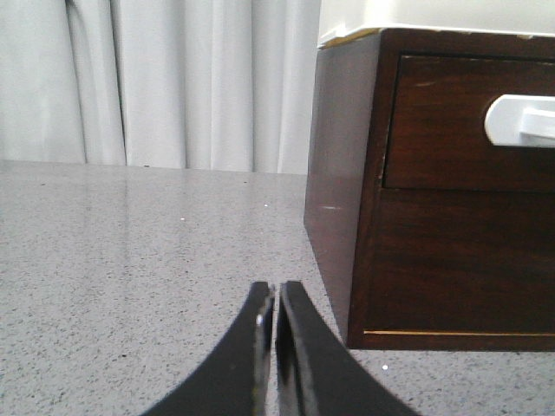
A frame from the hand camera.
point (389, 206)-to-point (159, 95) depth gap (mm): 447
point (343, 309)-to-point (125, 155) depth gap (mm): 464
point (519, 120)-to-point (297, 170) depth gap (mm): 510
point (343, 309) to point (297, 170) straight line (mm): 478
